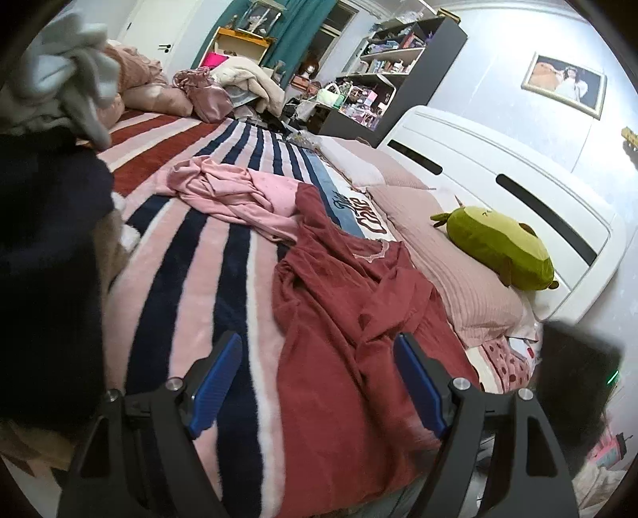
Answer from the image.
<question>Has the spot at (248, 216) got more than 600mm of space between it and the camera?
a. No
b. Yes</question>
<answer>a</answer>
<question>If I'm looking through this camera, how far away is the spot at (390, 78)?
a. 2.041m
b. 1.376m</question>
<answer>b</answer>
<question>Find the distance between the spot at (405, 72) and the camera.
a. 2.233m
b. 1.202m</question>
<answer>b</answer>
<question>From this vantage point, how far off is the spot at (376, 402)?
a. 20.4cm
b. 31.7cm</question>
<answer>a</answer>
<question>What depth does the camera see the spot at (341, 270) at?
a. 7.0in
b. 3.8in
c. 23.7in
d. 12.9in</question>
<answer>d</answer>
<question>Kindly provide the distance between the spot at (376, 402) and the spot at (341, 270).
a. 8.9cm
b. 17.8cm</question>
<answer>b</answer>
